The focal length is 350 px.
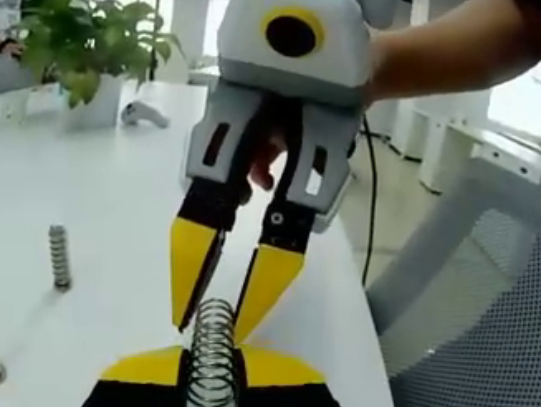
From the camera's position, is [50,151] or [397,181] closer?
[50,151]

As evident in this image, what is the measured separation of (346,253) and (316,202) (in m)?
0.240

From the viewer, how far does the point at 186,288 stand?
0.142 meters

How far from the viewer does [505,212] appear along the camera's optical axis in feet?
0.800

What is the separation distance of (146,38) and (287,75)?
67.7 centimetres

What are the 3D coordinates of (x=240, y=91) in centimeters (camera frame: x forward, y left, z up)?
(17.9, 1.5, 5.9)

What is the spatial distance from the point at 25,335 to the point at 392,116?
5.616m

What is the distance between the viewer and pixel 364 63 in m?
0.155

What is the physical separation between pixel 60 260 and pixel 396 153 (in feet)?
17.488

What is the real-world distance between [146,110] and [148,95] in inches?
21.04

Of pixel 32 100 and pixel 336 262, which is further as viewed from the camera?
pixel 32 100

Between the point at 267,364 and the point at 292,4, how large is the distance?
0.135 m

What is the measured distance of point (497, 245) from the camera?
244mm

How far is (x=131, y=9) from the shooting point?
2.126ft

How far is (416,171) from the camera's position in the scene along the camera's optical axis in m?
4.331

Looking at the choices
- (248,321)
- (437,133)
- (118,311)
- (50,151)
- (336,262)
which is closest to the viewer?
(248,321)

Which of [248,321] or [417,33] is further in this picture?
[417,33]

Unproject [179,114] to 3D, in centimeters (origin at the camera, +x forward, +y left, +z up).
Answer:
(96.7, 26.1, 25.7)

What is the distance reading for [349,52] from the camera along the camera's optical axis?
0.480ft

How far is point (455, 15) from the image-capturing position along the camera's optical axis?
0.267 meters

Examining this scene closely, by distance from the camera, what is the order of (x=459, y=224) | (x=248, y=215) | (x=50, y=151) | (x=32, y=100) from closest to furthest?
1. (x=459, y=224)
2. (x=248, y=215)
3. (x=50, y=151)
4. (x=32, y=100)

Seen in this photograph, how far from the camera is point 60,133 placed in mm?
634

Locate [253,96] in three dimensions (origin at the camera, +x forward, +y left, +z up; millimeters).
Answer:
(178, 8, 56)
